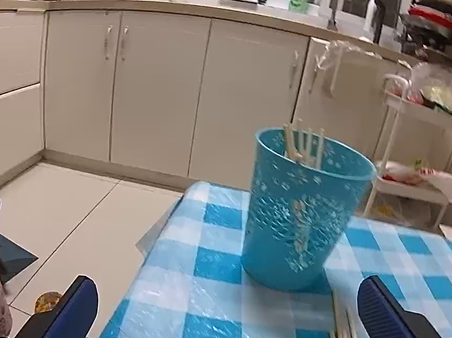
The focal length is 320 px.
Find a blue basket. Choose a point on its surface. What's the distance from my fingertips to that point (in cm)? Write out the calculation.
Where the fingertips would meet: at (225, 272), depth ≈ 13.1 cm
Blue basket: at (302, 208), depth ≈ 30.3 cm
Ahead = object depth − fingertip depth = 30.3 − 13.1 = 17.2 cm
Right of the fingertips ≈ 7.3 cm
Down from the fingertips ≈ -1.6 cm
Total distance = √(ahead² + right² + down²) = √(17.2² + 7.3² + (-1.6)²) = 18.8 cm
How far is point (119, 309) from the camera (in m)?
0.288
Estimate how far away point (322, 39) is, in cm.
107.3
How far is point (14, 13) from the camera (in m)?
0.913
